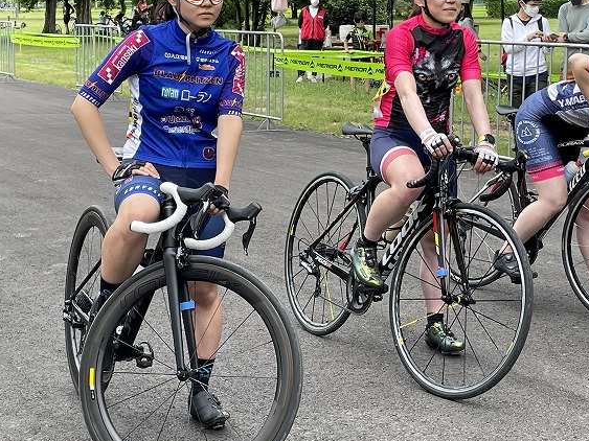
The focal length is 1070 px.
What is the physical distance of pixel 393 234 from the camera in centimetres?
527

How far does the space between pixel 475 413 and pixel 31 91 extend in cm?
1883

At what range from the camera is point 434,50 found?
5.09m

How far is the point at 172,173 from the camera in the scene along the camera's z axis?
4.23m

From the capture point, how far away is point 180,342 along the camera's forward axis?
3813 millimetres

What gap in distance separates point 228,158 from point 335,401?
1.22m

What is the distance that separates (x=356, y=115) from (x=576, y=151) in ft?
33.9

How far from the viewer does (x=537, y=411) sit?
4.53 m

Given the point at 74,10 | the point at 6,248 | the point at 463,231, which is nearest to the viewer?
the point at 463,231

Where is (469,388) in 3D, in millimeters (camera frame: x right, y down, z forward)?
(757, 727, 4640)

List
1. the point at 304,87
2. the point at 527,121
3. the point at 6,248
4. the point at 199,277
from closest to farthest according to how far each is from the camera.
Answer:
the point at 199,277, the point at 527,121, the point at 6,248, the point at 304,87

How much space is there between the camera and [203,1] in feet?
13.6

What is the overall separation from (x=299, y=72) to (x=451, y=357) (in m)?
17.7

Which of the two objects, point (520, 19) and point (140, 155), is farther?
point (520, 19)

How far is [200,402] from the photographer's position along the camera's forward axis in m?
4.20

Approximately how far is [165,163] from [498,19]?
7683 cm

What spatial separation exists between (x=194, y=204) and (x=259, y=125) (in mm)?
11646

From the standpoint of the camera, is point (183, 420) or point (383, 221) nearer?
point (183, 420)

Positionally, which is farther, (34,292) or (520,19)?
(520,19)

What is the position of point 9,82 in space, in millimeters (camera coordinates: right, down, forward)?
(-6569, -3205, 24889)

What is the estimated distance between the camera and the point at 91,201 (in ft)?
31.0

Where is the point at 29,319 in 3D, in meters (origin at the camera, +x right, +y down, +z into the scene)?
(-1.44, 0.54, 5.92)

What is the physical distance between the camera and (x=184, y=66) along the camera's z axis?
4207 millimetres
